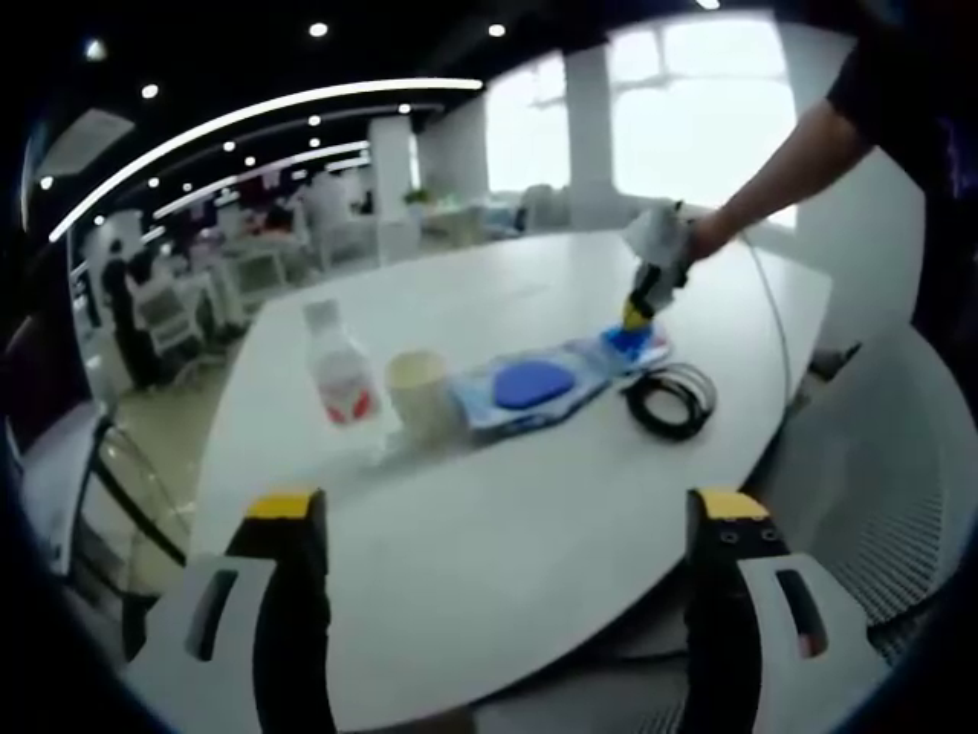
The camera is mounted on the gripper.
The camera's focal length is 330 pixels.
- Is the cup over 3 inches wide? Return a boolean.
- False
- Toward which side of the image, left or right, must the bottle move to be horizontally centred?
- Right.
